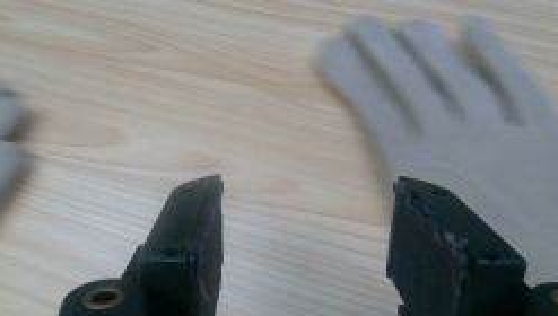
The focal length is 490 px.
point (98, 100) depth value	247 mm
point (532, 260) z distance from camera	173 mm
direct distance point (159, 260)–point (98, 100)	199 mm
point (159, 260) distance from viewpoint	68 mm
